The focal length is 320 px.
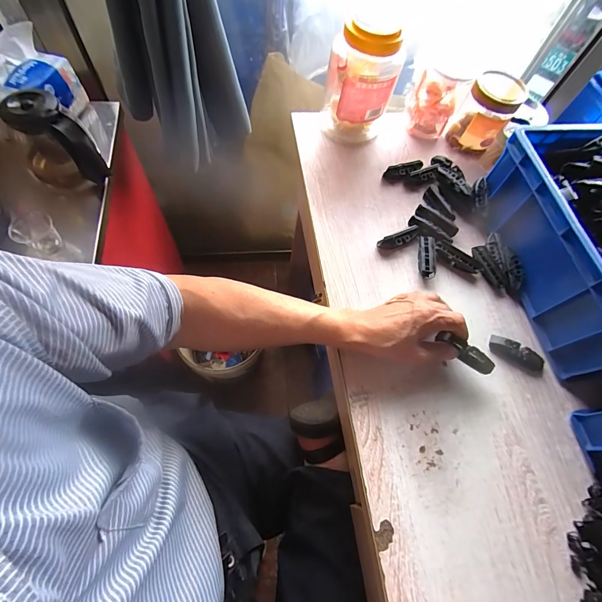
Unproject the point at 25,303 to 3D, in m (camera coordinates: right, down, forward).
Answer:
(-0.183, 0.002, 0.215)

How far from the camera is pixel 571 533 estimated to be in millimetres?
353

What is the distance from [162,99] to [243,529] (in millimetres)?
755

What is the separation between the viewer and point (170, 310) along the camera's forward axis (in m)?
0.337

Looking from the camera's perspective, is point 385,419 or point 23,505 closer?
point 23,505

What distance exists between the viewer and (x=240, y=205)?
1227mm

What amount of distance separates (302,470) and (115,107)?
783 millimetres

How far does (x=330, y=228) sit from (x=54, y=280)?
35.9 centimetres

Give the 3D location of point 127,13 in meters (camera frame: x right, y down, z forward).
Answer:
(-0.275, -0.458, 0.514)

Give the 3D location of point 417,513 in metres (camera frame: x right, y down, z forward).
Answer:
(0.125, 0.229, 0.348)

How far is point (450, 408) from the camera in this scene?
1.303ft

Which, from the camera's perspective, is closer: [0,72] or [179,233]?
[0,72]

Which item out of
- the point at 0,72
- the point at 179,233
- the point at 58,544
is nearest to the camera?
the point at 58,544

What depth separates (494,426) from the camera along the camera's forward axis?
39.5cm

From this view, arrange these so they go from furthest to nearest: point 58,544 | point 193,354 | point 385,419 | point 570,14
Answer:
point 193,354 > point 570,14 > point 385,419 > point 58,544

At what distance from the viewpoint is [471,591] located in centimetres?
32.4

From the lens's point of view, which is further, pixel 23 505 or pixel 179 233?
pixel 179 233

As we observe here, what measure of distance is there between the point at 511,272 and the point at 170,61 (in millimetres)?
669

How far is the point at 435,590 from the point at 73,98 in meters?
0.915

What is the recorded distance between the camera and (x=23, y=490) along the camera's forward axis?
0.189 meters

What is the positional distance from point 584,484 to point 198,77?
2.809 ft

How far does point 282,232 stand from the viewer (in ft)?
4.068

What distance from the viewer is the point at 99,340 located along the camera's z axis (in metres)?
0.268
